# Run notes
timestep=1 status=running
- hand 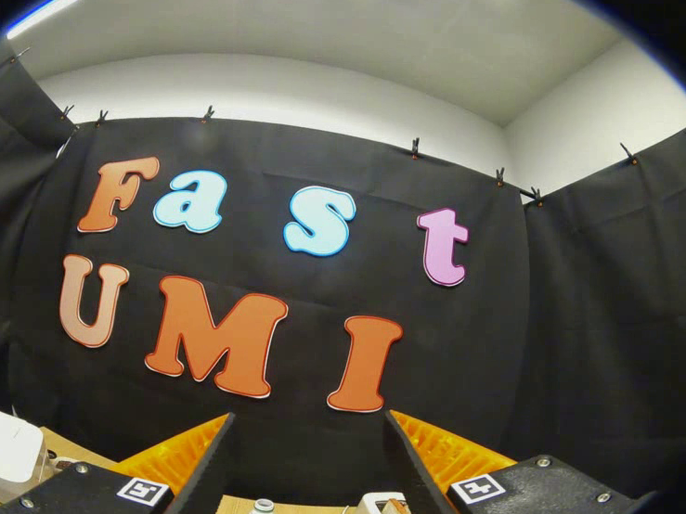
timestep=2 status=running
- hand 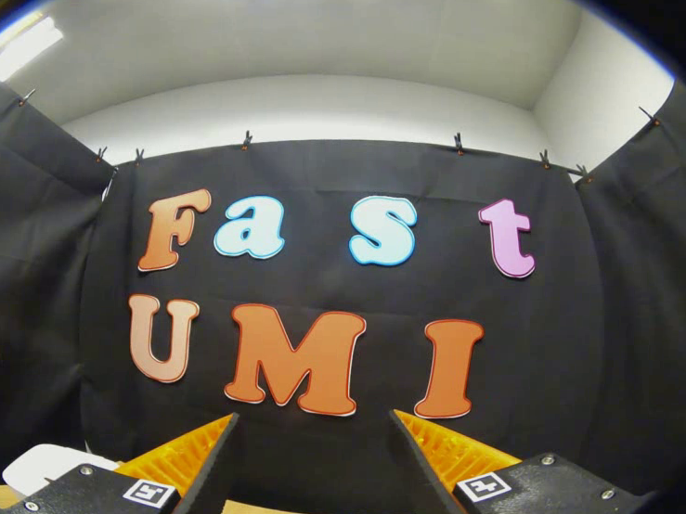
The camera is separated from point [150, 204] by 35.0 inches.
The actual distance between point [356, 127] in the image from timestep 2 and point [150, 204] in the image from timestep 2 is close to 44.8 inches.
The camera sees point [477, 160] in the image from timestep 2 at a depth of 36.9 inches.
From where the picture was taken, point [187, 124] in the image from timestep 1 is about 33.2 inches away.
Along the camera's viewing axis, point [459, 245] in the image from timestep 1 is 35.8 inches out.
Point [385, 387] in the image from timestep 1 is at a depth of 27.9 inches.
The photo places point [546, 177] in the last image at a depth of 35.5 inches.
